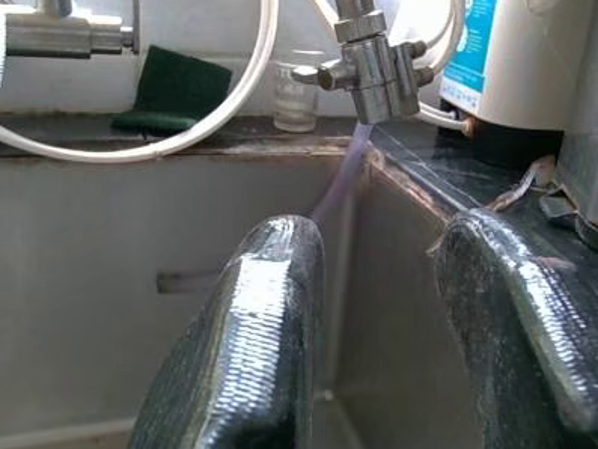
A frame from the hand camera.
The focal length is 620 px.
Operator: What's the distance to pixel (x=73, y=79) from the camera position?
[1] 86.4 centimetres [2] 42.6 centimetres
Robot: [2]
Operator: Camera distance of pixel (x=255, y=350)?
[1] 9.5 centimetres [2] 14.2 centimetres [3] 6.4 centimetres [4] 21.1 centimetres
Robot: [3]
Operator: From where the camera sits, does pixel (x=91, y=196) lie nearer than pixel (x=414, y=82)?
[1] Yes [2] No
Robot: [2]
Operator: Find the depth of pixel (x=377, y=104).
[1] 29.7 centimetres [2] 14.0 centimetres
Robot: [1]
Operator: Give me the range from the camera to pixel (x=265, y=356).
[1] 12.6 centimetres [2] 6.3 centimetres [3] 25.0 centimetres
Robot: [2]
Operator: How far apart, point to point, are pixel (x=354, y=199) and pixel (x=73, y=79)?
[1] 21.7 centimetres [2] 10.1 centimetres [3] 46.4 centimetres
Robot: [1]
